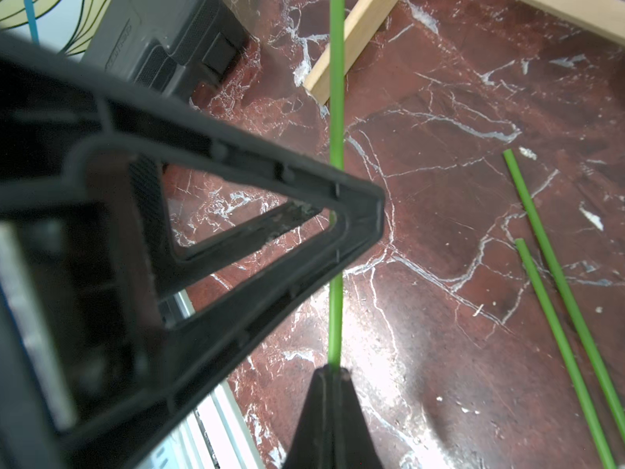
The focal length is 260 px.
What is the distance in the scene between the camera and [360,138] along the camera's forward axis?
221 millimetres

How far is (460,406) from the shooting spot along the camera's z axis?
165mm

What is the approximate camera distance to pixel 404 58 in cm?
20.8

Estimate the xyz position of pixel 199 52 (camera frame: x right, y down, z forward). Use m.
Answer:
(-0.118, -0.178, 0.282)

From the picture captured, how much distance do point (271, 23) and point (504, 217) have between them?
0.294 metres

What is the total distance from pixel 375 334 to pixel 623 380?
0.134m

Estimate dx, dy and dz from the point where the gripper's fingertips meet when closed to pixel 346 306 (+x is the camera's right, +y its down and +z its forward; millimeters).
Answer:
(21, 5, 116)

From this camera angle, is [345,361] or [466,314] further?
[345,361]

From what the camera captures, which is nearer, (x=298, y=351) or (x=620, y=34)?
(x=620, y=34)

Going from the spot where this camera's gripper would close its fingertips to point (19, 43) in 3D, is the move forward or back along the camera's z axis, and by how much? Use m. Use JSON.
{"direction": "back", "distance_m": 0.058}

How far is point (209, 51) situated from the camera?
286 millimetres

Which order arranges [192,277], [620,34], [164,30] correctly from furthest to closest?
[164,30], [620,34], [192,277]

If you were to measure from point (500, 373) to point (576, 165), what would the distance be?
0.412ft

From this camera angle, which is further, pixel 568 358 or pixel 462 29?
pixel 462 29

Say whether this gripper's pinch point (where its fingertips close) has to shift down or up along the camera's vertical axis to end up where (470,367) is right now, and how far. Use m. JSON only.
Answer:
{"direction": "down", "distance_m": 0.031}

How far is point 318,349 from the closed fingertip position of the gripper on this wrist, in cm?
13.0

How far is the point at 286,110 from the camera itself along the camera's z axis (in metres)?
0.266

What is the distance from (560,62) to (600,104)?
1.36 inches

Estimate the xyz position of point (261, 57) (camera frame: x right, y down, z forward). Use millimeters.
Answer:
(-55, -181, 291)

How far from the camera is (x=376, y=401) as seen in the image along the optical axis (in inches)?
7.57

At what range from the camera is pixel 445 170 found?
0.184 meters

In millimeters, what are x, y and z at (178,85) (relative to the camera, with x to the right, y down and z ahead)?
(-146, -153, 297)

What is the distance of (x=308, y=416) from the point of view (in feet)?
0.236

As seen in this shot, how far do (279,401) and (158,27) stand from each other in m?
0.363

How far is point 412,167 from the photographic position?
0.196 metres

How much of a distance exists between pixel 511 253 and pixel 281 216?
14.8 cm

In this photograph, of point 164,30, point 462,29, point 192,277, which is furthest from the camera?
point 164,30
